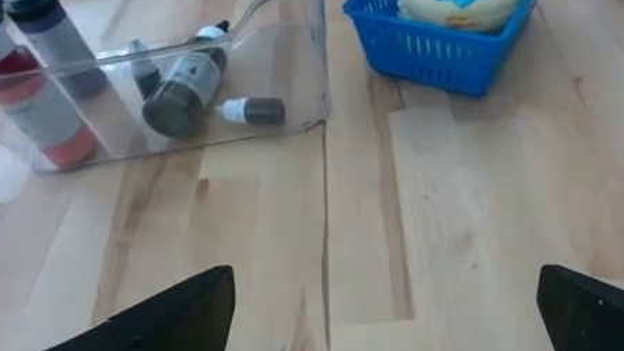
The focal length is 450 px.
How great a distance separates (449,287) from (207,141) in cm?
19.3

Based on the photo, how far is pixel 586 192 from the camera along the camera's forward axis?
248 millimetres

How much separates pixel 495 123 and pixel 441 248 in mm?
105

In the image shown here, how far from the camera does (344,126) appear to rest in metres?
0.319

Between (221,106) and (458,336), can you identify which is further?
(221,106)

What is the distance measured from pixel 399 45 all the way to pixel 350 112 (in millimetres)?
57

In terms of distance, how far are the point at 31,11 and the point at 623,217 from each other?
401mm

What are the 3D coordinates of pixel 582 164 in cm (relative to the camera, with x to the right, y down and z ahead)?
(16.3, -0.7, 26.1)

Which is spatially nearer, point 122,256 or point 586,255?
point 586,255

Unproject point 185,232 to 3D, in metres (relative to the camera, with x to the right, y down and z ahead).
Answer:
(-0.077, 0.035, 0.282)

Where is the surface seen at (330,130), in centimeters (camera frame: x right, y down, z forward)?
(1.4, -3.1, 31.9)

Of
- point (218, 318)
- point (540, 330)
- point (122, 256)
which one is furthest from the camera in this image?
point (122, 256)

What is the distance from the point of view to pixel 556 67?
0.321 m

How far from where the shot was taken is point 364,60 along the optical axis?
0.365 meters

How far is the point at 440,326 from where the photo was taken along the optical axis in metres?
0.214

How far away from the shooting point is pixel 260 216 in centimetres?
27.9

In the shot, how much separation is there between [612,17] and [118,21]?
451 mm

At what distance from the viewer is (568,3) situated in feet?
1.216

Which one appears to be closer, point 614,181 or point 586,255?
point 586,255

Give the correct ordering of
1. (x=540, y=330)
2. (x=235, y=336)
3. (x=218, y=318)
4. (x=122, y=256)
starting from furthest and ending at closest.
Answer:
1. (x=122, y=256)
2. (x=235, y=336)
3. (x=540, y=330)
4. (x=218, y=318)

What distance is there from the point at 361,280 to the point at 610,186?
0.507 feet

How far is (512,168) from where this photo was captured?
26.9 cm

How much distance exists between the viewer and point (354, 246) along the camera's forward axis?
253mm
